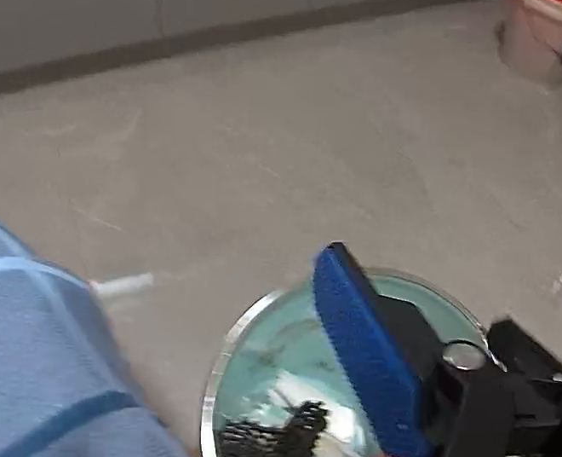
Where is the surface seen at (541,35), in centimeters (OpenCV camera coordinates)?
(71.7, -44.6, 120.5)

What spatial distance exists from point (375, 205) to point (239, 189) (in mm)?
262

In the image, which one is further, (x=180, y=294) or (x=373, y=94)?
(x=373, y=94)

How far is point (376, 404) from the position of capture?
0.092 m

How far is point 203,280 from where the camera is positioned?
0.862 m

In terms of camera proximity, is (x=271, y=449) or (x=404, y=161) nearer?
(x=271, y=449)

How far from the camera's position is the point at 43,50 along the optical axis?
1026 millimetres

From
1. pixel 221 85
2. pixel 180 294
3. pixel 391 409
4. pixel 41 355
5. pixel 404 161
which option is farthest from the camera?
pixel 221 85

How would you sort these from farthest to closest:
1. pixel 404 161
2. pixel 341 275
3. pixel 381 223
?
1. pixel 404 161
2. pixel 381 223
3. pixel 341 275

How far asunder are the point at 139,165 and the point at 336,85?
52.1 cm

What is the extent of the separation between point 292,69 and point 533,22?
2.183 feet

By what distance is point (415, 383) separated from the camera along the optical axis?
8.3 cm

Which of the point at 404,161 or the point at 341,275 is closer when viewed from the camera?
the point at 341,275

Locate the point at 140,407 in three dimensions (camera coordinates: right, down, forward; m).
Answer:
(-0.063, 0.089, 0.240)

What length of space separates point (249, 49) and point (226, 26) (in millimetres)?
97

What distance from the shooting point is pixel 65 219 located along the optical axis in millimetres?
902

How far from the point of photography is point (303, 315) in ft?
1.397

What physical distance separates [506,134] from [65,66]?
106.2cm

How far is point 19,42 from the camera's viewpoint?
98.0 centimetres

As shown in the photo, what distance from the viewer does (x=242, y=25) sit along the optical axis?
48.62 inches

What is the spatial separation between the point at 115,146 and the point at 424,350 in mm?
1022

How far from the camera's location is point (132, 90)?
114.3cm

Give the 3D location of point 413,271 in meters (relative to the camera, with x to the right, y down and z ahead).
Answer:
(0.237, 0.082, 0.917)
